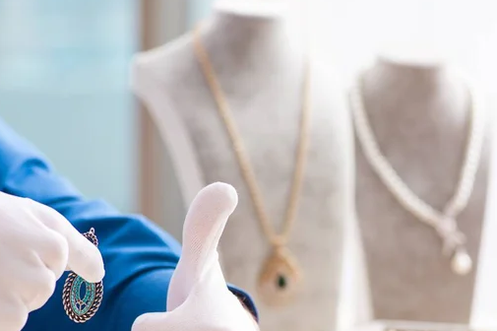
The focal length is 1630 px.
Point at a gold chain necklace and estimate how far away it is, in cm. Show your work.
Position in the image: (280, 255)
Endpoints: (198, 31), (292, 297)
Span in the image = √((292 - 198)² + (297 - 31)²) = 282 px
Real span ≈ 26.5 cm
Depth = focal length · real span / span in the image = 1630 · 26.5 / 282 = 153.2 cm
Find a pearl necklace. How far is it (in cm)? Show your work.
Position in the image: (413, 200)
Endpoints: (358, 80), (470, 269)
Span in the image = √((470 - 358)² + (269 - 80)²) = 220 px
Real span ≈ 21.6 cm
Depth = focal length · real span / span in the image = 1630 · 21.6 / 220 = 160.0 cm
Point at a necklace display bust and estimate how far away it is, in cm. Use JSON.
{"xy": [271, 153], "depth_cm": 155.0}
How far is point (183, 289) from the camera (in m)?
1.076
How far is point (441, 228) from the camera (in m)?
1.598
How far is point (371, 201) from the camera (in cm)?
162.0
